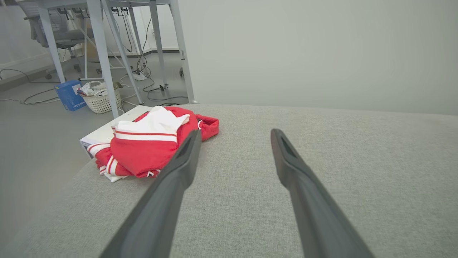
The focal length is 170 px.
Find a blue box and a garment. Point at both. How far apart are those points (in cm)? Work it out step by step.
Blue box: at (72, 100), depth ≈ 125.0 cm
Garment: at (147, 141), depth ≈ 27.3 cm
Gap across the image ≈ 104.1 cm
Depth gap = 125.0 - 27.3 = 97.7 cm
Distance = √(gap across the image² + depth gap²) = √(104.1² + 97.7²) = 142.8 cm
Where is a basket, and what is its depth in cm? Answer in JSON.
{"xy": [97, 101], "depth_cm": 117.5}
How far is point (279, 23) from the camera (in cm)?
53.7
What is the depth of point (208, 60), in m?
0.659
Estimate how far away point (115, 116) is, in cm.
102.9
